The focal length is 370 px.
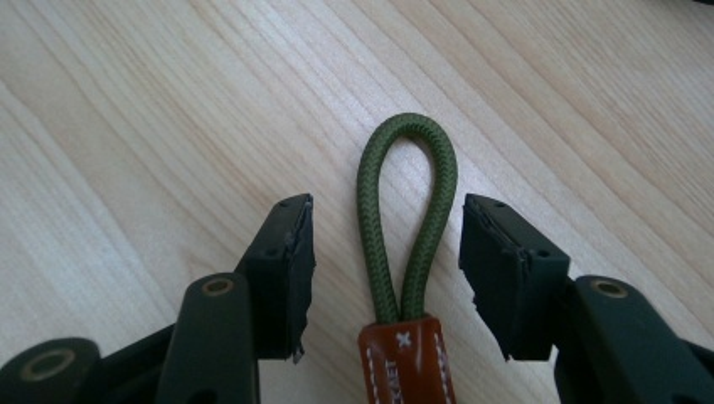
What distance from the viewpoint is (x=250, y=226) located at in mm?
121

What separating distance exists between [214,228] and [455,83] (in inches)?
3.78

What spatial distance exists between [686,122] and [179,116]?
175 millimetres

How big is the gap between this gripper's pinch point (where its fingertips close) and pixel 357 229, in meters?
0.01

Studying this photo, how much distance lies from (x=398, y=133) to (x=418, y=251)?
37 mm

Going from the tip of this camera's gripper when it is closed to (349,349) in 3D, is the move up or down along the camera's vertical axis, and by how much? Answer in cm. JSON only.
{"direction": "down", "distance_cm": 4.1}

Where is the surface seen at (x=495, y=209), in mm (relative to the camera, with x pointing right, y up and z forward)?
(33, -2, 86)

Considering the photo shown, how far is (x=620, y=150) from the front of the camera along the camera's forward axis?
0.12 m

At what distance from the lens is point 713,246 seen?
120 millimetres

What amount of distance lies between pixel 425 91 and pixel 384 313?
76 mm

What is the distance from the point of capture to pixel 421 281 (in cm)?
11.4

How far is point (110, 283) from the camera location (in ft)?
0.39

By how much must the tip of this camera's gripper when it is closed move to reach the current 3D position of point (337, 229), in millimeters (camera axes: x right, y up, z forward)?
(-15, -3, 9)

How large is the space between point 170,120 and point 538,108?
0.417 ft

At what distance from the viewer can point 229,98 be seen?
0.13 metres

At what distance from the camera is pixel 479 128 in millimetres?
125

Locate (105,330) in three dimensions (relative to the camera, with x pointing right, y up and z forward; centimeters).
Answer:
(-8.1, -4.2, 11.8)

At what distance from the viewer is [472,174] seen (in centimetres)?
12.3

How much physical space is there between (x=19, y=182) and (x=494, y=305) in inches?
6.06

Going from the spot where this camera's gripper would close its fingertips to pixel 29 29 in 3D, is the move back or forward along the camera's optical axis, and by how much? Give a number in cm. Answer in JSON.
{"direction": "forward", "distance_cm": 1.8}

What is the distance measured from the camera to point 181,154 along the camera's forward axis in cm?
12.5

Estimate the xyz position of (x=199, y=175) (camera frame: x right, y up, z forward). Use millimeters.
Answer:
(-53, 9, 124)
